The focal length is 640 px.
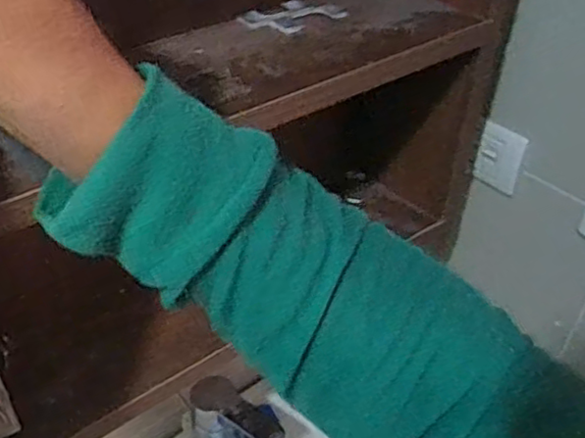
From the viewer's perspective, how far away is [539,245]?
674 mm

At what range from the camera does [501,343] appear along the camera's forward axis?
0.925ft

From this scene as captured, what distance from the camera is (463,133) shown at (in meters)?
0.614

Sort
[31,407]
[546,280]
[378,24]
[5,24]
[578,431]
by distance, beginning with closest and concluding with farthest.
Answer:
[5,24] → [578,431] → [31,407] → [378,24] → [546,280]

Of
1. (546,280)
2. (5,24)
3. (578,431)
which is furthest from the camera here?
(546,280)

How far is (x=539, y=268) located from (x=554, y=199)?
0.095 m

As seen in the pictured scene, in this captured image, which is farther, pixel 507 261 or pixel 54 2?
pixel 507 261

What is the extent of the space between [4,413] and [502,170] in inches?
20.17

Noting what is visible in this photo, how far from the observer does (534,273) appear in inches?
27.53

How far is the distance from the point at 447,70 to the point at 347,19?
113mm

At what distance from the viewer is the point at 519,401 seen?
274 mm

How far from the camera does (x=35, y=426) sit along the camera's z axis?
45.3 cm

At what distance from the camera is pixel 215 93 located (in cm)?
43.4

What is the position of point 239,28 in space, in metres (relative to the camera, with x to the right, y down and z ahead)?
(-0.041, -0.146, 0.505)

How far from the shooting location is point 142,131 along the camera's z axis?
0.707ft

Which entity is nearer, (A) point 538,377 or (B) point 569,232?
(A) point 538,377

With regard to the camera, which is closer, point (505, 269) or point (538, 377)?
point (538, 377)

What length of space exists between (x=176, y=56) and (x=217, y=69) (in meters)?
0.037

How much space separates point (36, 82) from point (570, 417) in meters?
0.245

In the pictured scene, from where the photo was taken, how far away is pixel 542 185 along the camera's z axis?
637 millimetres

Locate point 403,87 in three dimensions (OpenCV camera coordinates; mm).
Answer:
(108, -127, 633)

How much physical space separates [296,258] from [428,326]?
0.225 feet

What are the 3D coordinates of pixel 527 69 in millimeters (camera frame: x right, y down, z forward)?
(243, -154, 677)
